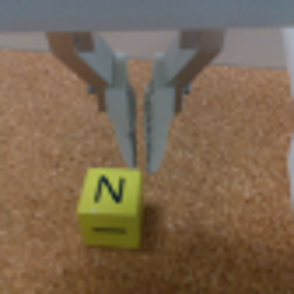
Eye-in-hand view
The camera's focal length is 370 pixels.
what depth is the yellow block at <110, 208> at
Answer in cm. 20.9
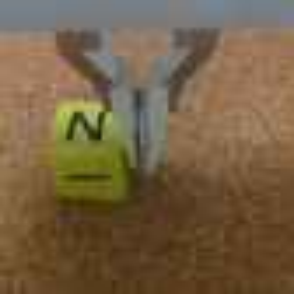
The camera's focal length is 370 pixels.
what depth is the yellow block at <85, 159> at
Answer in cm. 16.3
